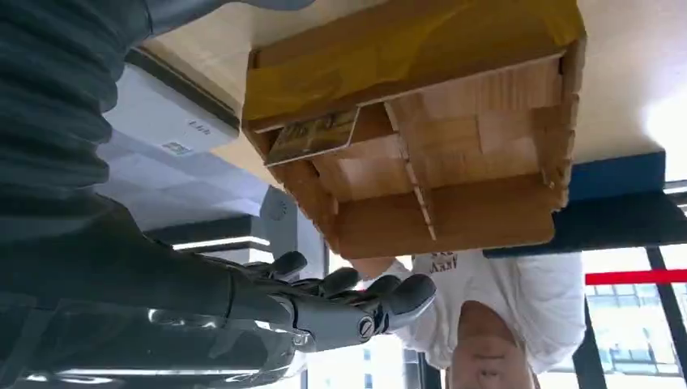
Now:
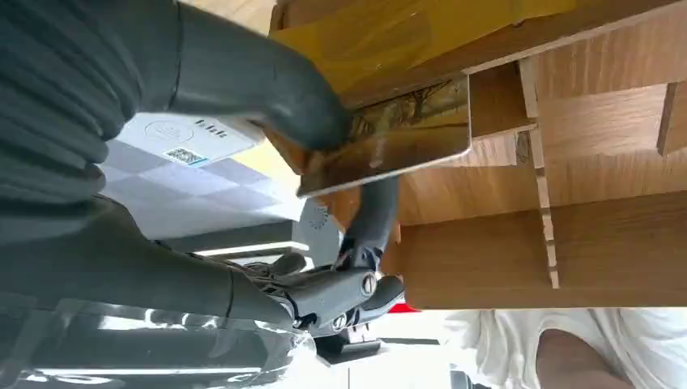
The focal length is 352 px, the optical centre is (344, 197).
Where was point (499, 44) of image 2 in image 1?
[373, 92]
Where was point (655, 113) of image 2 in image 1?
[472, 129]
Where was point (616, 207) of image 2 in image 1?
[471, 187]
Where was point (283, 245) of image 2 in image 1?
[243, 240]
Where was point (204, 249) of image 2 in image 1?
hidden
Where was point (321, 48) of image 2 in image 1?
[281, 83]
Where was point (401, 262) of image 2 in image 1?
[337, 228]
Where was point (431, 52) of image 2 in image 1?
[341, 92]
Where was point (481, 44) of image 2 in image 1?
[365, 91]
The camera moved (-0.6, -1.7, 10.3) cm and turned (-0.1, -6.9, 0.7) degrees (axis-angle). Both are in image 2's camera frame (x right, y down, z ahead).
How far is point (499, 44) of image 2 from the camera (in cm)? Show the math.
In image 1: (373, 92)
Lens distortion: small
Without the rotation = (373, 92) rotated by (0.1, 6.9, -0.7) degrees = (415, 89)
Parallax in x = 415 - 499 = -84 px
Pixels from centre = 415 - 344 = 71 px
Depth = (focal length * move right - pixels from centre * move ahead) / parallax = (352 * (-0.6) - 71 * 10.3) / (-84) = (-211.2 - 731.3) / (-84) = -942.5 / (-84) = 11.2 cm
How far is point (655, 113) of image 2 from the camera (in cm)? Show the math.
In image 1: (472, 129)
Lens distortion: small
Without the rotation = (472, 129) rotated by (0.1, 6.9, -0.7) degrees = (522, 123)
Parallax in x = 522 - 655 = -133 px
Pixels from centre = 522 - 344 = 178 px
Depth = (focal length * move right - pixels from centre * move ahead) / parallax = (352 * (-0.6) - 178 * 10.3) / (-133) = (-211.2 - 1833.4) / (-133) = -2044.6 / (-133) = 15.4 cm
